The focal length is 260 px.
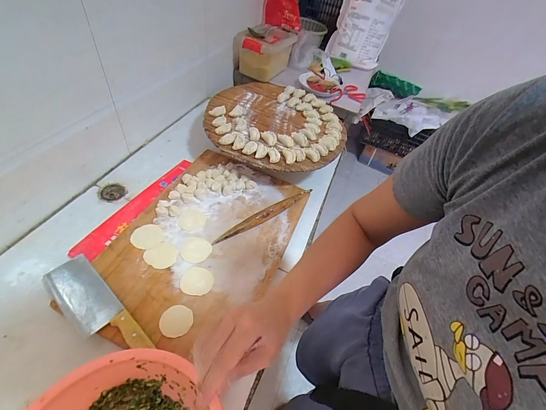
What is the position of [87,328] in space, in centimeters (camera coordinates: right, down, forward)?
(-34.6, 23.0, 49.1)

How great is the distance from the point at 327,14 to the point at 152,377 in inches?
72.54

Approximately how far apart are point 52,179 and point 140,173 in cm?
21.0

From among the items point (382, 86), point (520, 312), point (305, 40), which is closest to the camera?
point (520, 312)

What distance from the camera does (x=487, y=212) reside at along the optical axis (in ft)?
0.711

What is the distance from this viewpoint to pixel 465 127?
24.5 centimetres

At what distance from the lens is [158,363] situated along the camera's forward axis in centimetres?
42.5

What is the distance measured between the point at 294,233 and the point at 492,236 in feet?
1.754

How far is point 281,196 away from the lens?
78.9 cm

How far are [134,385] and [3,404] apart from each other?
0.652 ft

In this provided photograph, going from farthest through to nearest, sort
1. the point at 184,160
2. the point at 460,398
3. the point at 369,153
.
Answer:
the point at 369,153, the point at 184,160, the point at 460,398

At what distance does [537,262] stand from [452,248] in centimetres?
6.4

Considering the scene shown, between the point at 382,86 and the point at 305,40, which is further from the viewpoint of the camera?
the point at 382,86

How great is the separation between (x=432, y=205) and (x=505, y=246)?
11.0cm

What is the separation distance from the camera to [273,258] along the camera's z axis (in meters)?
0.649

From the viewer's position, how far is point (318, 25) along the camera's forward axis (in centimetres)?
148.6

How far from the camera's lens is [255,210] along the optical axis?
2.418 ft

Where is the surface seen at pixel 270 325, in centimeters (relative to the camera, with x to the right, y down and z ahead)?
(-0.3, 12.7, 27.9)

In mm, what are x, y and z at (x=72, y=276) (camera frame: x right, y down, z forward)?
(-414, 146, 543)

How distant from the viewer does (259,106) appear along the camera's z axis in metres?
0.911

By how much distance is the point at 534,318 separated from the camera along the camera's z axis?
0.174m

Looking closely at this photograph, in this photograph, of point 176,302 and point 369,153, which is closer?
point 176,302

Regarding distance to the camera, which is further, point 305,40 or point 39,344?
point 305,40
